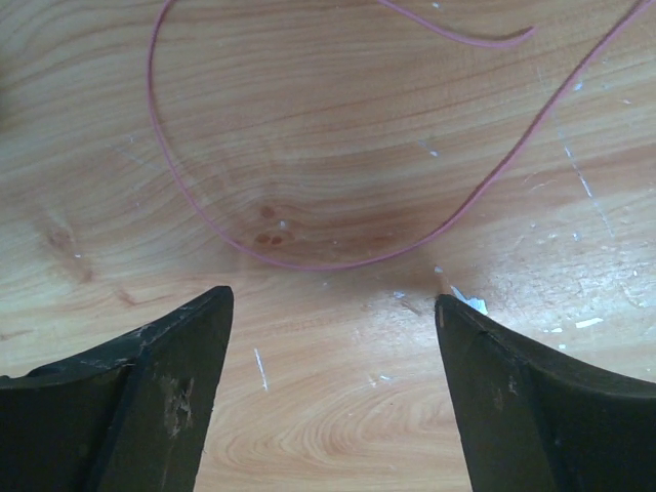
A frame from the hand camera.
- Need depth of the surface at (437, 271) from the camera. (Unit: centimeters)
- Depth: 14.7 centimeters.
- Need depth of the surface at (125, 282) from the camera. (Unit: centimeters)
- Depth: 17.0 centimeters.
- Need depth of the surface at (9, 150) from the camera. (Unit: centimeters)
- Depth: 15.4 centimeters.
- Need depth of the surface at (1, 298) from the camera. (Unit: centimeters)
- Depth: 18.4 centimeters.
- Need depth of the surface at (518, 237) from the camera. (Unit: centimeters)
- Depth: 13.8 centimeters.
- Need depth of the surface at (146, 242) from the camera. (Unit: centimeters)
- Depth: 16.1 centimeters.
